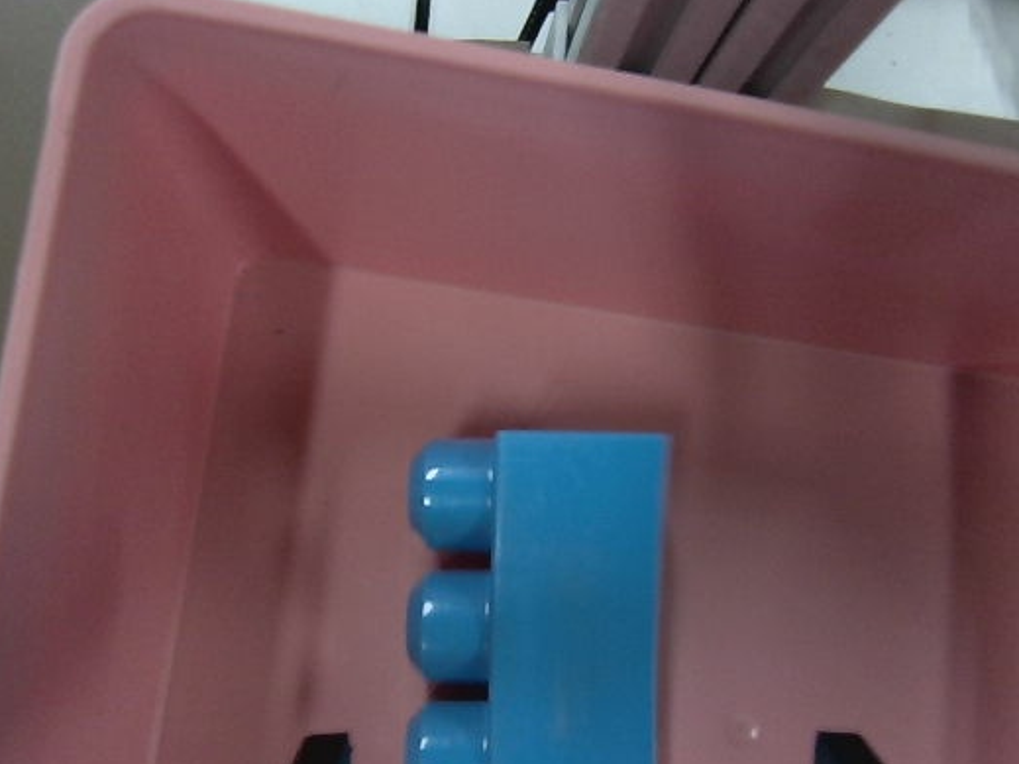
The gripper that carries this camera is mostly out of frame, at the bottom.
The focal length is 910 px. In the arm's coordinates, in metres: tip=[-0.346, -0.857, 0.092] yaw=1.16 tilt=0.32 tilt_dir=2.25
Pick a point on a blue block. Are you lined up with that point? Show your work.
Blue block: pixel (552, 625)
Going straight down, the gripper lands at: (544, 720)
Error right in the picture ≈ 0.003 m
Error up in the picture ≈ 0.021 m
Picture right, in the arm's axes = (cos(yaw), sin(yaw)) = (cos(1.16), sin(1.16)) = (0.399, 0.917)
Picture up, in the arm's axes = (-sin(yaw), cos(yaw)) = (-0.917, 0.399)
Move = error right · picture right + error up · picture up = 0.003 · (0.399, 0.917) + 0.021 · (-0.917, 0.399) = (-0.018, 0.011) m
New position = tip + move = (-0.346, -0.857) + (-0.018, 0.011) = (-0.364, -0.846) m
Length of the move = √((-0.018)² + 0.011²) = 0.021 m
Lined up (within 0.02 m)? 0.021 ≥ 0.02, so no
